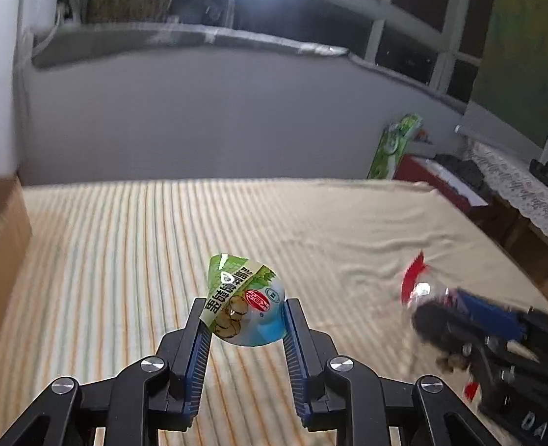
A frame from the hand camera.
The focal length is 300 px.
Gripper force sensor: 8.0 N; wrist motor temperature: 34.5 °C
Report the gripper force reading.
The gripper force reading is 8.0 N.

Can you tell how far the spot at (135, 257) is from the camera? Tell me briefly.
I'd say 23.2 cm.

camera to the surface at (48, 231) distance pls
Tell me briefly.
It's 22.6 cm away.

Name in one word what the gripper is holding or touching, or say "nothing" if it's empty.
Packet

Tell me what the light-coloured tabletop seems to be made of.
It seems to be made of wood, or a wood-look laminate.

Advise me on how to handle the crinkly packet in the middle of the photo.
Grip it gently so that it doesn't get crushed or torn.

